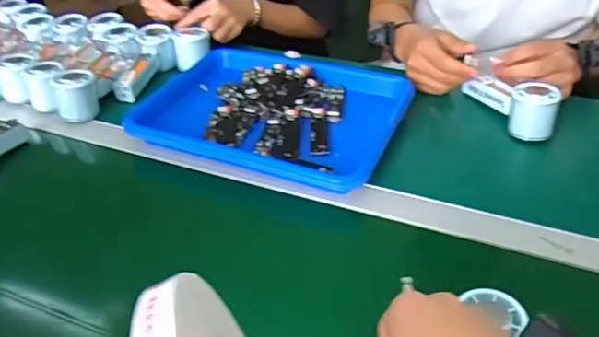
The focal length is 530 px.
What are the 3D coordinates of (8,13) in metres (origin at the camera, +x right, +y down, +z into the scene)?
(-0.525, -0.280, 0.962)

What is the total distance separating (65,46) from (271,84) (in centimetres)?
36.3

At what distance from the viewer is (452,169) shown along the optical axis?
0.71 m

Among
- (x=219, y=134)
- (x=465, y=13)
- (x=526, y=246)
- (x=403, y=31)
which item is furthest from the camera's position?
(x=465, y=13)

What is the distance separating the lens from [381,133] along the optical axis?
2.155 ft

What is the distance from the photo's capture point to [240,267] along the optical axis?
36.00 inches

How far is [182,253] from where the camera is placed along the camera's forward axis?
883 mm

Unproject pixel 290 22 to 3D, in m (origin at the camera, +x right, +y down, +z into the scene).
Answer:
(-0.017, -0.277, 1.009)

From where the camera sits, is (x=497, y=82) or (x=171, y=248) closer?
(x=497, y=82)

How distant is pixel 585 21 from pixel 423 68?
1.164 feet

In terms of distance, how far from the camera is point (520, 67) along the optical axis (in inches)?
27.27

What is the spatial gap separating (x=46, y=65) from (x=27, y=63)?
0.124ft

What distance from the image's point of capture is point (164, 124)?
2.310ft

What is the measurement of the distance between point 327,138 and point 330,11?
477mm

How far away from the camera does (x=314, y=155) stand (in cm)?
65.9

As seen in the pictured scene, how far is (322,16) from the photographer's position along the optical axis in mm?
1077

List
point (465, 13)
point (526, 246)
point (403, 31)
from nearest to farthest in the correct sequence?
point (526, 246), point (403, 31), point (465, 13)

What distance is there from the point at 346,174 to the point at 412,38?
0.31 meters

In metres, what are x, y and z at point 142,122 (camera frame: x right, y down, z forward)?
(-0.208, -0.062, 0.707)

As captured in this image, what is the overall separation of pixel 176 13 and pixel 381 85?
0.36 m

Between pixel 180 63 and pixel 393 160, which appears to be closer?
pixel 393 160

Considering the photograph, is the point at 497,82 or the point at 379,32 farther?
the point at 379,32

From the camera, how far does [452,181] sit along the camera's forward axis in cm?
71.0
